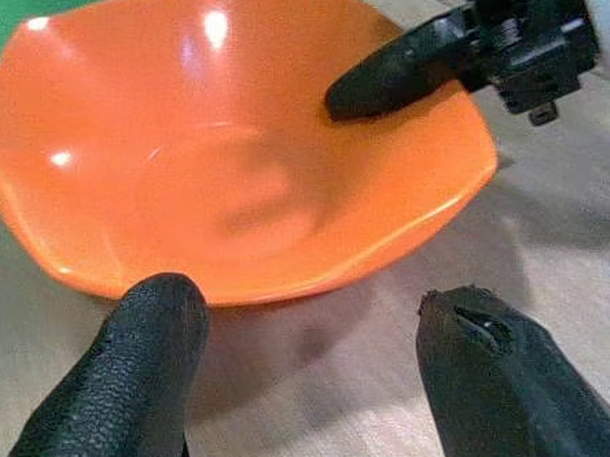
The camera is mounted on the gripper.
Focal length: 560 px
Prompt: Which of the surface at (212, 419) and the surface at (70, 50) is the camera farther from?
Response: The surface at (70, 50)

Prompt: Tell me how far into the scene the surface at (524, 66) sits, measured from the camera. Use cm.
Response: 20 cm

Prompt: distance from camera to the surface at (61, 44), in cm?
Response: 26 cm

